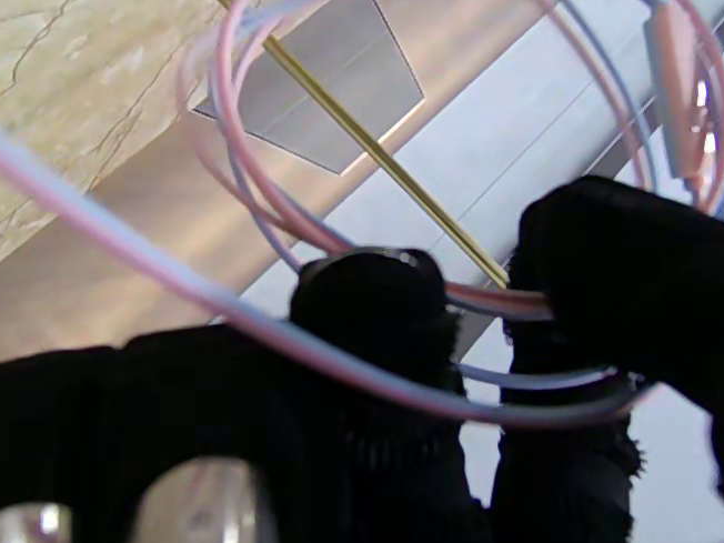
The difference in camera distance, the point at (503, 188) minus the point at (124, 46), is 0.255m.
The point at (651, 243) appears at a camera distance of 0.071m.
Seen from the camera, the point at (208, 261) lies at a depth of 0.494m.
Measured from the camera, the closer of the point at (573, 480) and the point at (556, 261) is the point at (556, 261).
